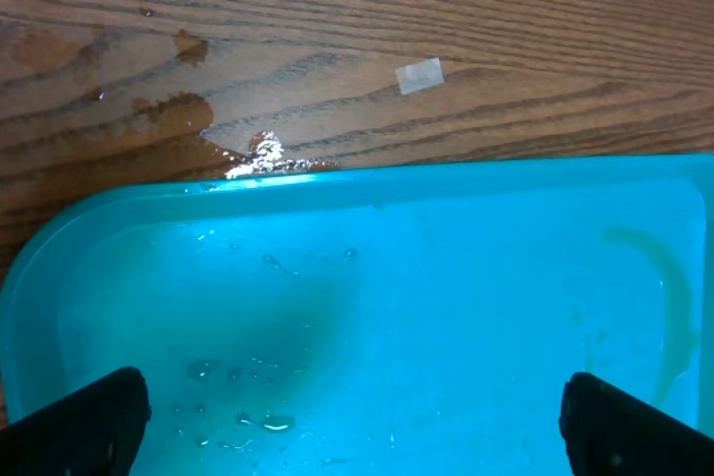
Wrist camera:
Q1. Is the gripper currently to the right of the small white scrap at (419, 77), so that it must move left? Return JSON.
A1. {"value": false}

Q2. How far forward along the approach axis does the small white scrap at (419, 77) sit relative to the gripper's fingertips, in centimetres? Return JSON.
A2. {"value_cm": 14.8}

